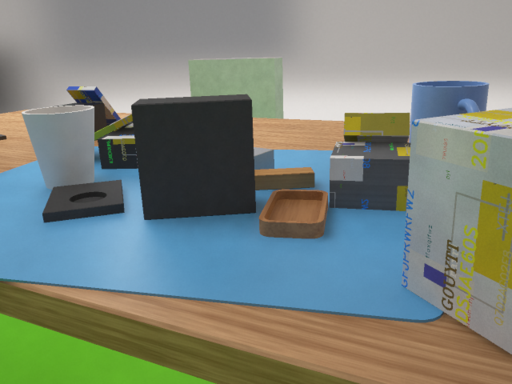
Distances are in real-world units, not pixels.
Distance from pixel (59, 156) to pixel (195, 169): 0.172 m
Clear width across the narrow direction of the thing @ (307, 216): 0.040 m
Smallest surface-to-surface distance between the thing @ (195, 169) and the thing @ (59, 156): 0.096 m
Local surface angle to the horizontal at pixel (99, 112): 90 deg
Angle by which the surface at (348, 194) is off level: 90 deg
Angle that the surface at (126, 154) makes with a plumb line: 0 deg
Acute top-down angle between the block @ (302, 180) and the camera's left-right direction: 3 deg
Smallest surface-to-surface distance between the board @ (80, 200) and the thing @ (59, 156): 0.015 m
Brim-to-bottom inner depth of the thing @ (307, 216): 0.008 m
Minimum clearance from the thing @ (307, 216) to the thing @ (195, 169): 0.010 m
